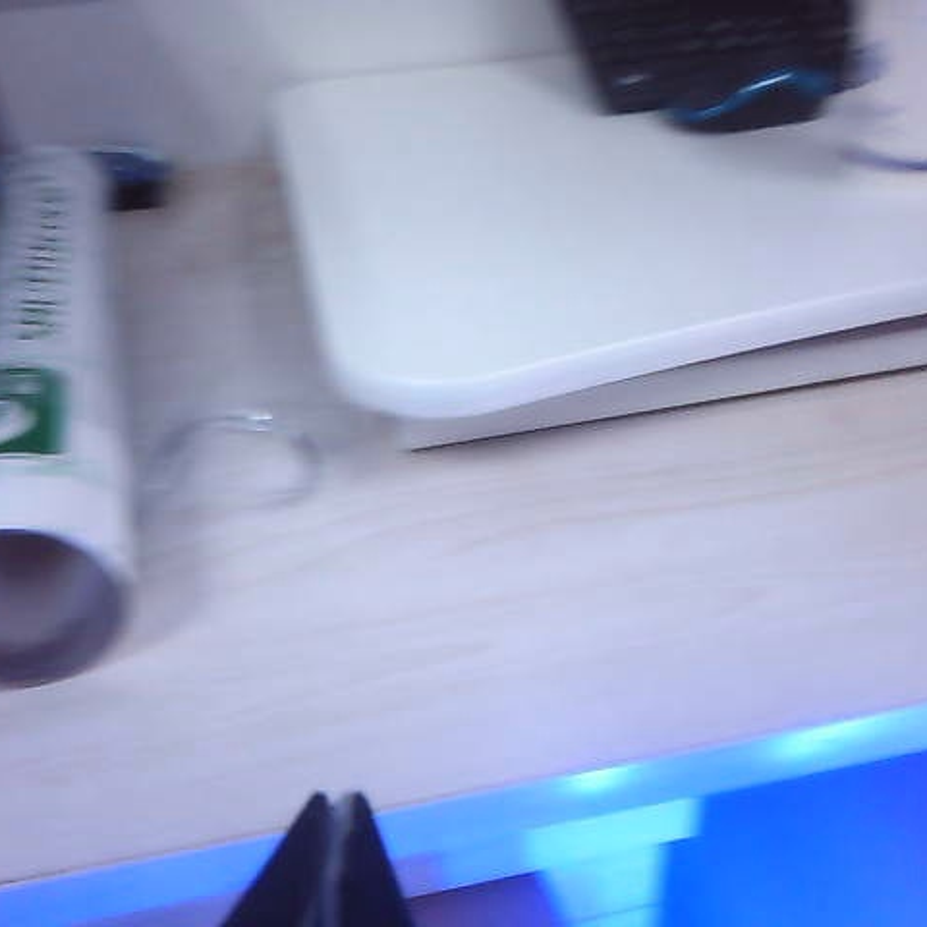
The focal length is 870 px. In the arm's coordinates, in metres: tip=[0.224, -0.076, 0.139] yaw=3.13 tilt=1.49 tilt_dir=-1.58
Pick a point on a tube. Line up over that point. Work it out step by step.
Tube: at (16, 416)
Spot straight below the gripper: below the image
Offset right in the image ~ -0.139 m
Offset up in the image ~ 0.203 m
Image right, in the arm's axes = (cos(yaw), sin(yaw)) = (cos(3.13), sin(3.13)) = (-1.000, 0.012)
Image up, in the arm's axes = (-sin(yaw), cos(yaw)) = (-0.012, -1.000)
Move = offset right * image right + offset up * image up = -0.139 * (-1.000, 0.012) + 0.203 * (-0.012, -1.000) = (0.137, -0.205) m
Target = tip + move = (0.224, -0.076) + (0.137, -0.205) = (0.361, -0.281) m
Distance to move = sqrt(0.137**2 + (-0.205)**2) = 0.247 m
Lined up before the move (within 0.02 m)? 0.247 >= 0.02, so no
